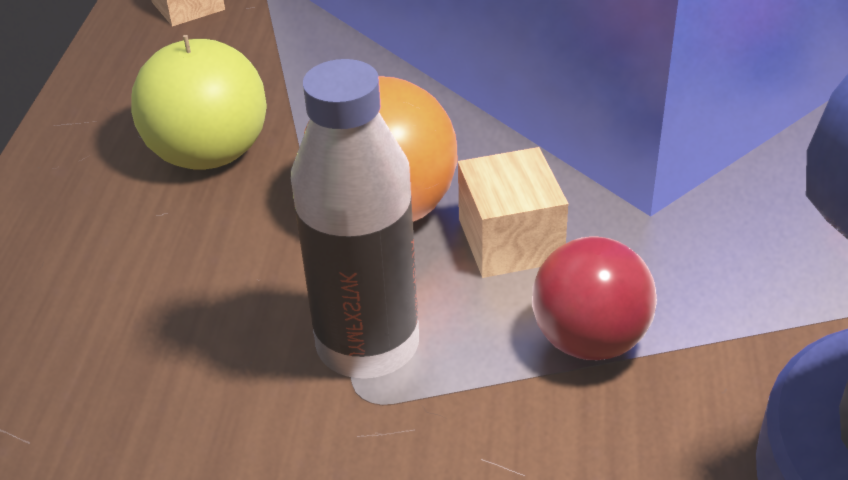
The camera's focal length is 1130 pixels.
For this image, determine the depth of the block located at (511, 210). (in millimetres)

The depth is 550 millimeters.

Need depth of the spot at (520, 135) from the camera. (in millimetres)

Approximately 660 millimeters.

How much distance separates the camera from the ball located at (594, 298) in millimetres?

Depth: 490 millimeters.

